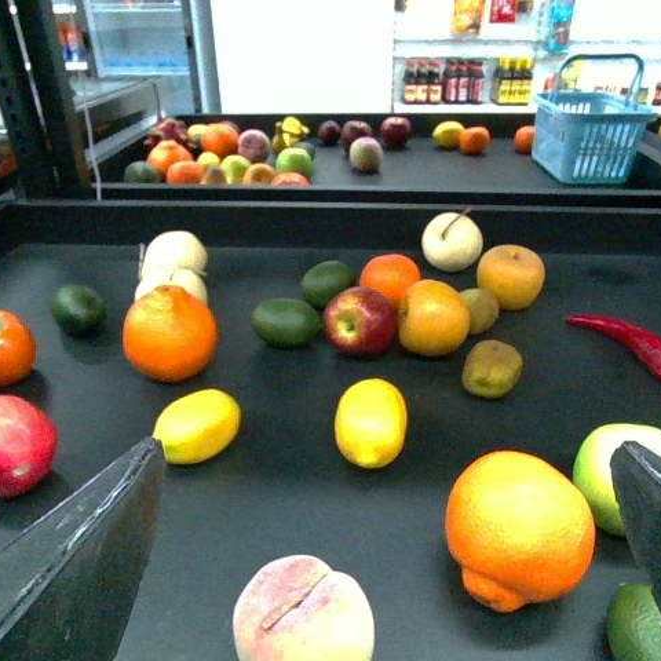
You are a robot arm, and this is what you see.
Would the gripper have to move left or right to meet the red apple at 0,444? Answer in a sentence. For alignment with the red apple at 0,444, the direction of travel is left.
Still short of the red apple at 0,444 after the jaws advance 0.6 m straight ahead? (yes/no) no
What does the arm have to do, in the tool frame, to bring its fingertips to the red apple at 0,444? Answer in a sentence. Move the gripper 0.277 m left, 0.219 m down and 0.253 m forward.
